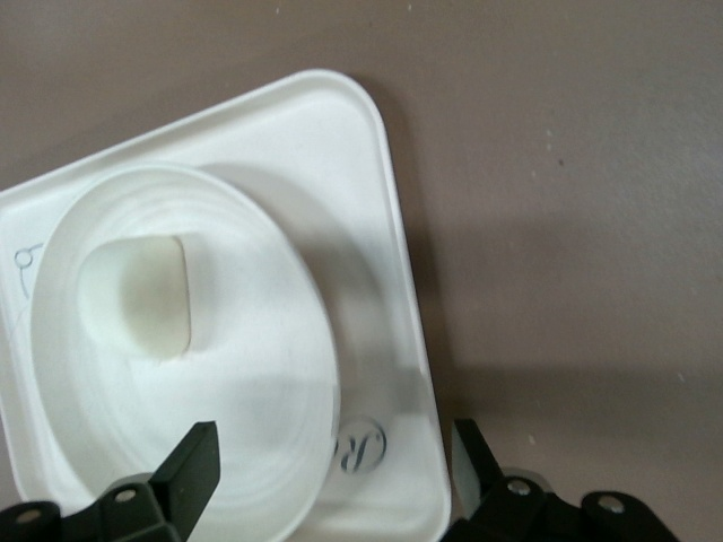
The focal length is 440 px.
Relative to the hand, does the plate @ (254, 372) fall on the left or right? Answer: left
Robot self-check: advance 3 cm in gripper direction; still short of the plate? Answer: Yep
